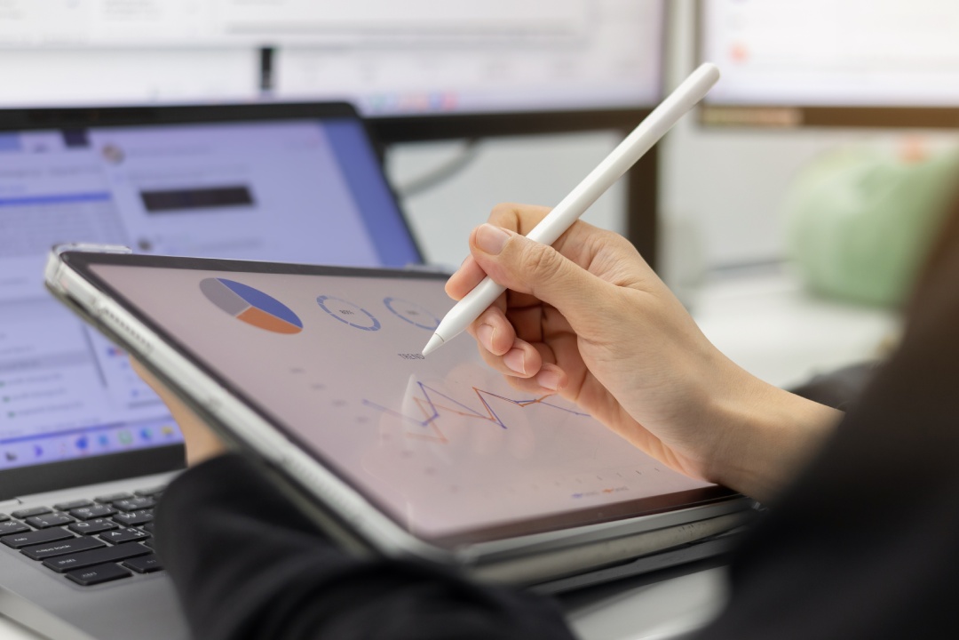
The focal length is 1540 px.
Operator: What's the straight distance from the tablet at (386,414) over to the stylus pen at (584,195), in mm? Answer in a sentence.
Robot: Going straight from the tablet at (386,414) to the stylus pen at (584,195) covers 139mm.
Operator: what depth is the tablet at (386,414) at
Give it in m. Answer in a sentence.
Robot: The depth of the tablet at (386,414) is 0.527m.
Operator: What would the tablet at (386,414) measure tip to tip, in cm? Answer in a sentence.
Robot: The actual length of the tablet at (386,414) is close to 24.8cm.
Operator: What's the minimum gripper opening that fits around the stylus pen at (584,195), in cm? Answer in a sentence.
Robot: The stylus pen at (584,195) has a width of 0.8cm.
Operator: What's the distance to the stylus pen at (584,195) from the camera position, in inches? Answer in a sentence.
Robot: In camera coordinates, the stylus pen at (584,195) has a depth of 24.1in.
